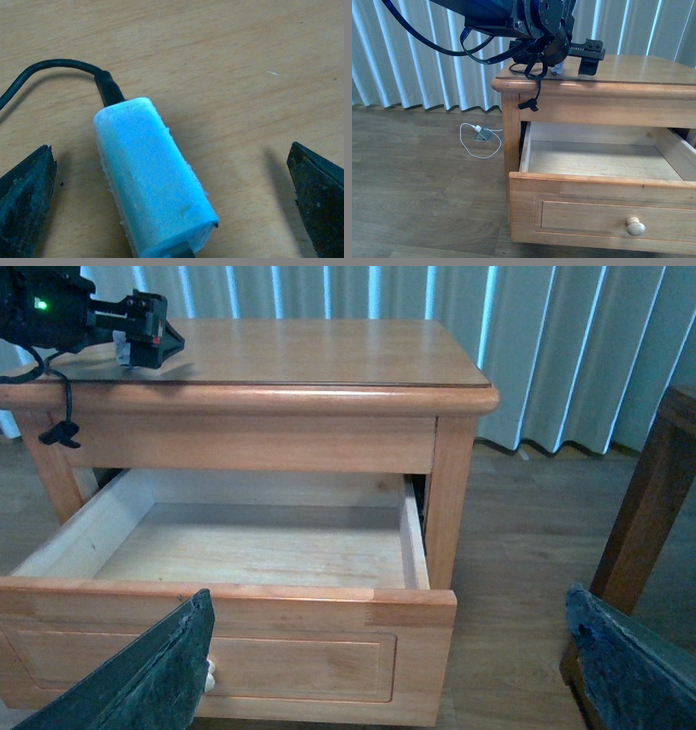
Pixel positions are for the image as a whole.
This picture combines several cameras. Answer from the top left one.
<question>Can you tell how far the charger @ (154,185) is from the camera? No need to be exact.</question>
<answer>9 cm</answer>
